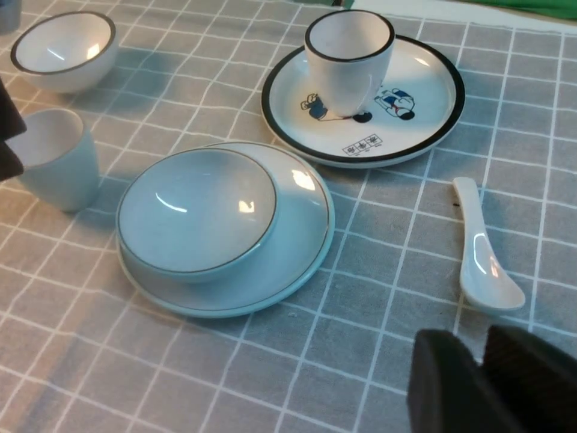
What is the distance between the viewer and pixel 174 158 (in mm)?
461

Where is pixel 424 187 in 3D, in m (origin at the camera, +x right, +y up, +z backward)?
(0.119, 0.025, -0.484)

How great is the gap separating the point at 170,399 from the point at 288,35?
432 millimetres

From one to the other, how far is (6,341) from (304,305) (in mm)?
234

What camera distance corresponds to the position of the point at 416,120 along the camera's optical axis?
0.526 metres

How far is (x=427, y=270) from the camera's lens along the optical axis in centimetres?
43.2

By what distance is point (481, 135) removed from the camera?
517 millimetres

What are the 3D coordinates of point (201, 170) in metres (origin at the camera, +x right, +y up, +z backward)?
(-0.074, 0.039, -0.458)

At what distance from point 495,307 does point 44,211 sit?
0.395m

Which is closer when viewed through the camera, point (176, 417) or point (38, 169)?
point (176, 417)

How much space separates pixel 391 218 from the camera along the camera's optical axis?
46.5cm

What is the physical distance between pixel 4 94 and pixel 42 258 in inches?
5.54

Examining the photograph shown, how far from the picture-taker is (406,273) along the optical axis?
1.415 ft

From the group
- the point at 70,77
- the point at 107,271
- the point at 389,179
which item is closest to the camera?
the point at 107,271

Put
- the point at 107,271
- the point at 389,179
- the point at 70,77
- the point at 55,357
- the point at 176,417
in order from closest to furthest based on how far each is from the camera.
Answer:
the point at 176,417 < the point at 55,357 < the point at 107,271 < the point at 389,179 < the point at 70,77

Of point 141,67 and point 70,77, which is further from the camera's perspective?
point 141,67

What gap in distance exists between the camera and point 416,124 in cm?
52.4

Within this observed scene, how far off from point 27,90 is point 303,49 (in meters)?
0.316

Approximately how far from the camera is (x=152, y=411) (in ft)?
1.238

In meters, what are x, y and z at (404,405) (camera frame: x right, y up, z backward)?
(0.078, -0.127, -0.369)

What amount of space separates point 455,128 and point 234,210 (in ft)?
0.775

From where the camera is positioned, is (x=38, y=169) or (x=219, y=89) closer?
(x=38, y=169)

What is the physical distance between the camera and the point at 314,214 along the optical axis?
17.94 inches
